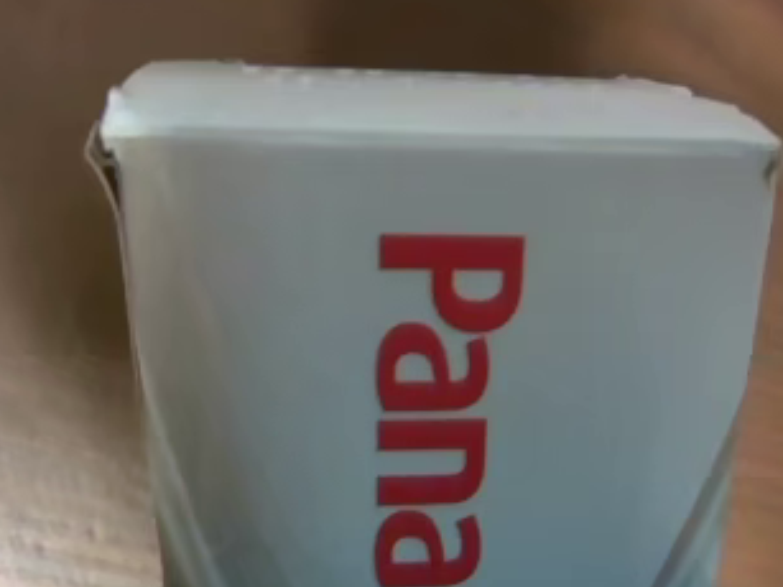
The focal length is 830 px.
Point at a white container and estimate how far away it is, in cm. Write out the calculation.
Pixel: (445, 256)
Edges: (149, 423), (733, 423)
Size in the image = 733 − 149 = 584 px
Real size ≈ 4.6 cm
Depth = focal length × real size / size in the image = 830 × 4.6 / 584 = 6.5 cm
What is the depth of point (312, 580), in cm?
6.5
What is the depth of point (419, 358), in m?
0.062
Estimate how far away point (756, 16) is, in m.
0.193
